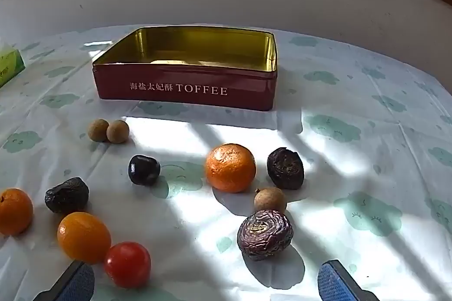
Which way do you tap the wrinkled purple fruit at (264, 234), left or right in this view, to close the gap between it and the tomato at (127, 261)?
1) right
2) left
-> 2
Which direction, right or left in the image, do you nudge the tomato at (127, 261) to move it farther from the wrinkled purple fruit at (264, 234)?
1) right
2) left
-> 2
